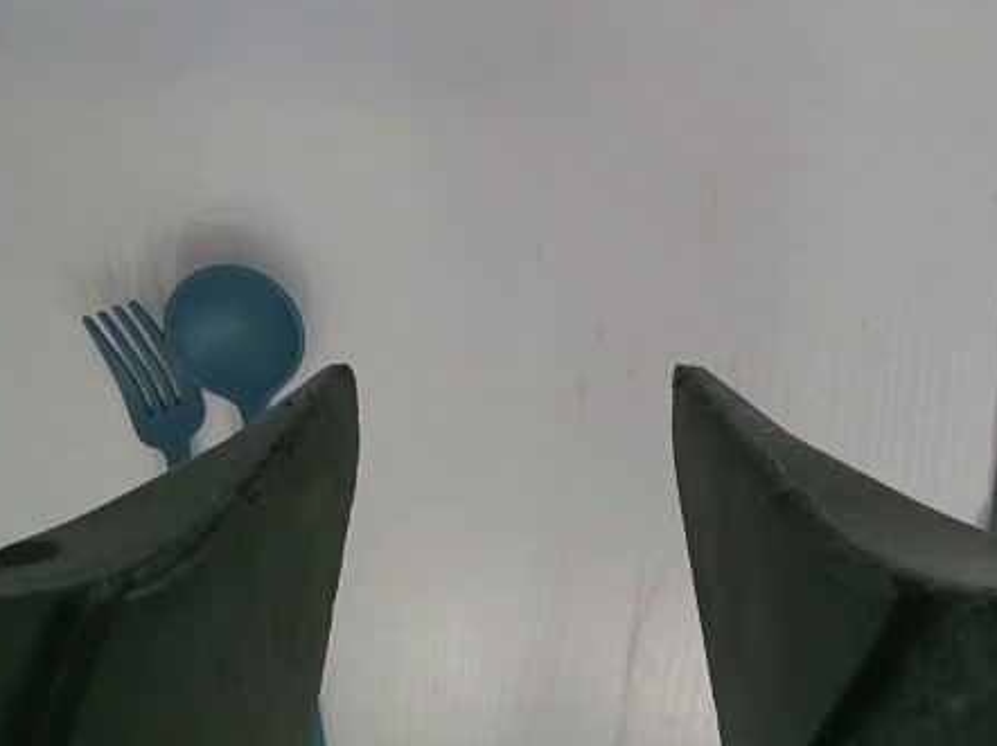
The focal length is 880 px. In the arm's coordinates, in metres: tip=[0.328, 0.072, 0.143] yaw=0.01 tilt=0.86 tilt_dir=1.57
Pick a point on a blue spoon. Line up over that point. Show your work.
Blue spoon: at (231, 323)
Spot straight below the gripper: (515, 331)
Offset right in the picture ~ -0.085 m
Offset up in the picture ~ 0.005 m
Picture right, in the arm's axes = (cos(yaw), sin(yaw)) = (cos(0.01), sin(0.01)) = (1.000, 0.010)
Picture up, in the arm's axes = (-sin(yaw), cos(yaw)) = (-0.010, 1.000)
Move = offset right * picture right + offset up * picture up = -0.085 * (1.000, 0.010) + 0.005 * (-0.010, 1.000) = (-0.085, 0.004) m
New position = tip + move = (0.328, 0.072) + (-0.085, 0.004) = (0.243, 0.076) m
Length of the move = sqrt((-0.085)**2 + 0.004**2) = 0.085 m
Lined up before moving (within 0.02 m)? 0.085 >= 0.02, so no
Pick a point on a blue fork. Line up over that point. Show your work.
Blue fork: at (161, 393)
Spot straight below the gripper: (515, 331)
Offset right in the picture ~ -0.111 m
Offset up in the picture ~ -0.017 m
Picture right, in the arm's axes = (cos(yaw), sin(yaw)) = (cos(0.01), sin(0.01)) = (1.000, 0.010)
Picture up, in the arm's axes = (-sin(yaw), cos(yaw)) = (-0.010, 1.000)
Move = offset right * picture right + offset up * picture up = -0.111 * (1.000, 0.010) + (-0.017) * (-0.010, 1.000) = (-0.111, -0.018) m
New position = tip + move = (0.328, 0.072) + (-0.111, -0.018) = (0.217, 0.054) m
Length of the move = sqrt((-0.111)**2 + (-0.018)**2) = 0.112 m
Lined up before moving (within 0.02 m)? 0.112 >= 0.02, so no
